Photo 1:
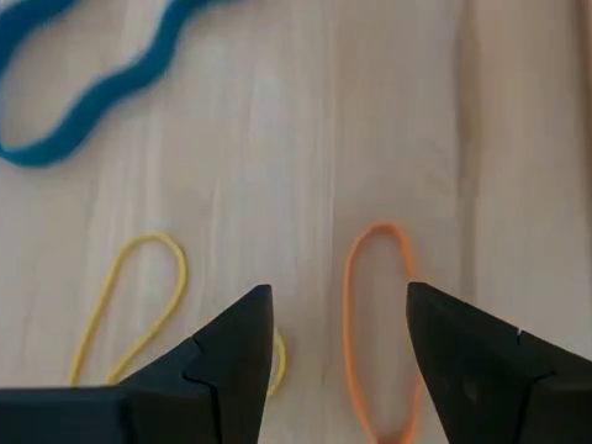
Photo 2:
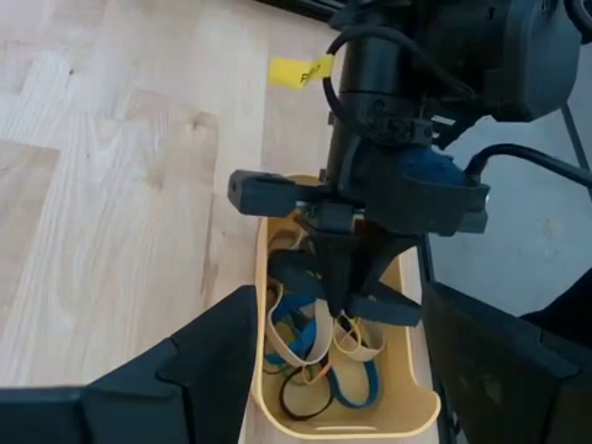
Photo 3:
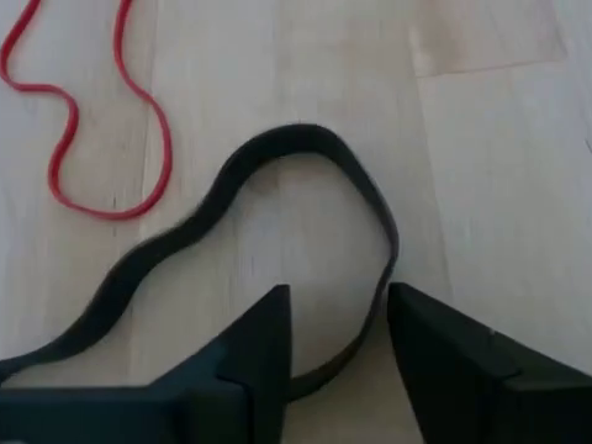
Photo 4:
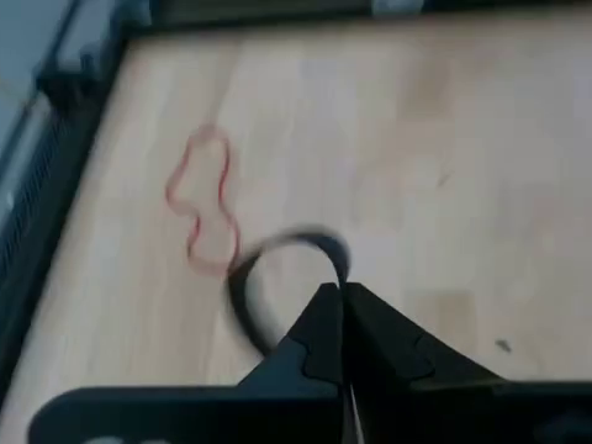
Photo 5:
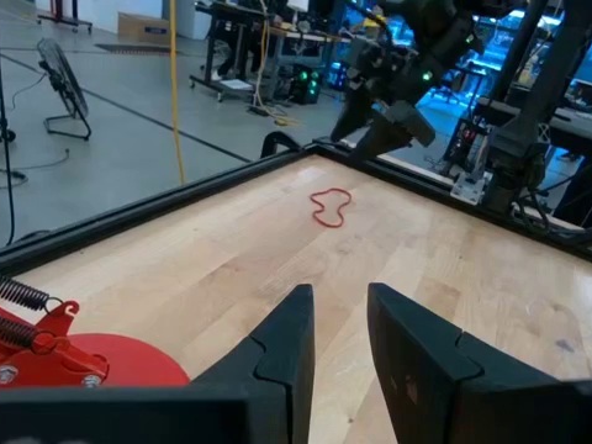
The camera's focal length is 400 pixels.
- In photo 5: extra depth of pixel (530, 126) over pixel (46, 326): 18 in
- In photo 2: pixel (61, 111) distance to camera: 15 in
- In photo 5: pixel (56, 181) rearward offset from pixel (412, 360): 81 in
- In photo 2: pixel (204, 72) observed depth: 18 in
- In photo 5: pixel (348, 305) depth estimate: 16 in
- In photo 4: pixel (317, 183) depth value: 13 in
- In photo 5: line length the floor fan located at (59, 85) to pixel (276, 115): 88 in
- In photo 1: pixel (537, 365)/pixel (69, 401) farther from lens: pixel (537, 365)
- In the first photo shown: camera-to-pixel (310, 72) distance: 6 in
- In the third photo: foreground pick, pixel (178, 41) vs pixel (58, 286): pixel (58, 286)
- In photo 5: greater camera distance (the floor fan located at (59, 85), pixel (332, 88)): pixel (332, 88)
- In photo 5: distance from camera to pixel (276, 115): 172 in
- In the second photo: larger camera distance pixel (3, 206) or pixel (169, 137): pixel (169, 137)
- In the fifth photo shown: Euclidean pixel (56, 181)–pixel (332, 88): 165 in
